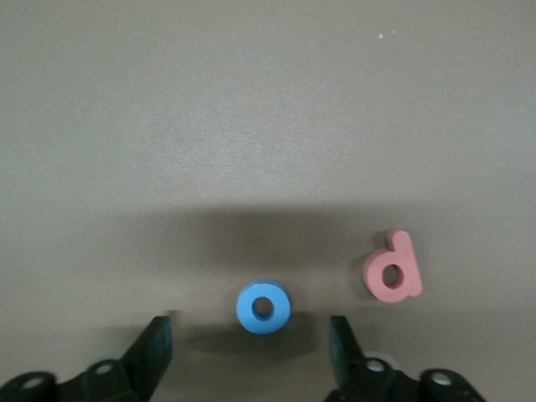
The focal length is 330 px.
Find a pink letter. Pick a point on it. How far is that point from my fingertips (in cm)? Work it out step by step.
Where the fingertips would meet: pixel (250, 327), depth ≈ 16.4 cm
Pink letter: pixel (399, 255), depth ≈ 15.4 cm
Ahead = object depth − fingertip depth = 15.4 − 16.4 = -1.0 cm
Right of the fingertips ≈ 7.2 cm
Down from the fingertips ≈ -3.8 cm
Distance = √(ahead² + right² + down²) = √((-1.0)² + 7.2² + (-3.8)²) = 8.2 cm
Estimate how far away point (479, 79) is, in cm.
15.8
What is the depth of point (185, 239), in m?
0.157
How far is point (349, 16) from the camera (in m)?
0.155
